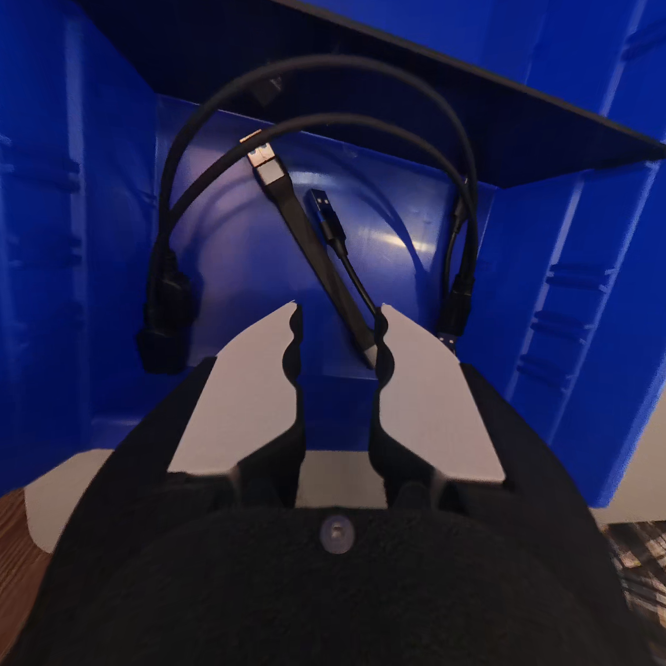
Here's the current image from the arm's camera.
<question>Tell me whether the dark divider panel at (421, 113) is closer to the camera than the blue bin at (369, 206).
[1] Yes [2] No</question>
<answer>1</answer>
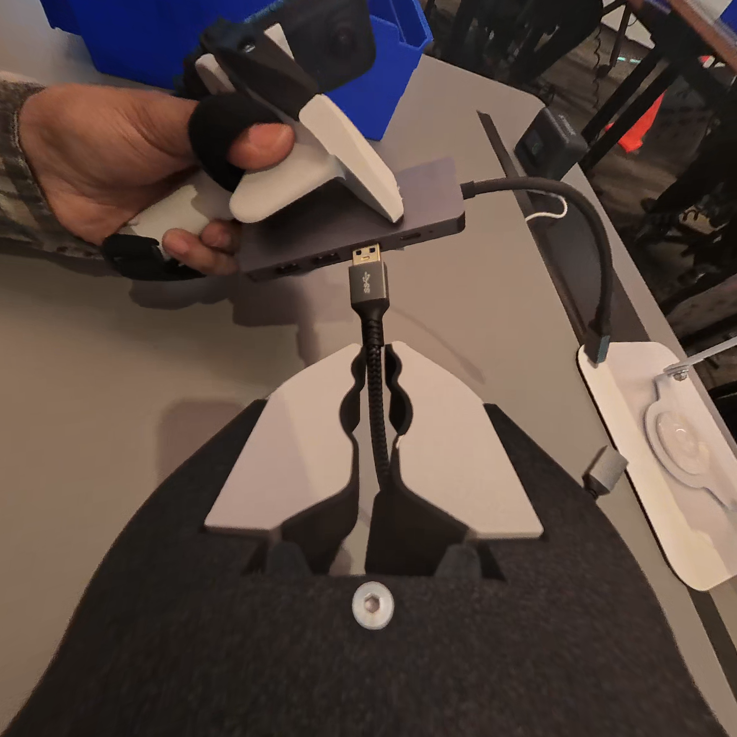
<question>Tell me whether the white base plate at (670, 448) is closer to the camera than the table at (104, 405).
[1] No [2] Yes</question>
<answer>1</answer>
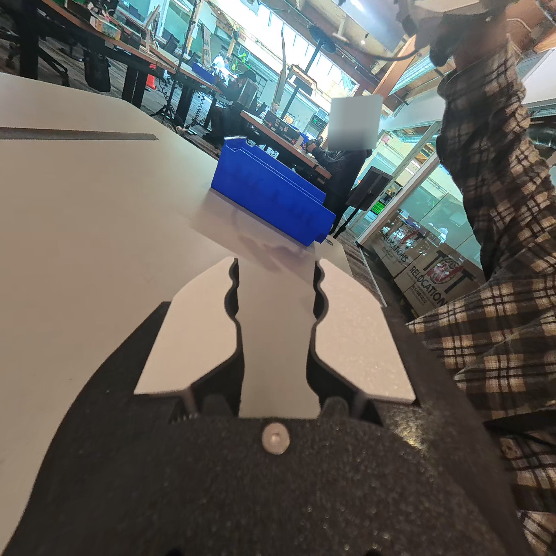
<question>Tell me whether the seated person at (345, 168) is closer to the camera than the blue bin at (271, 198).
[1] Yes [2] No</question>
<answer>2</answer>
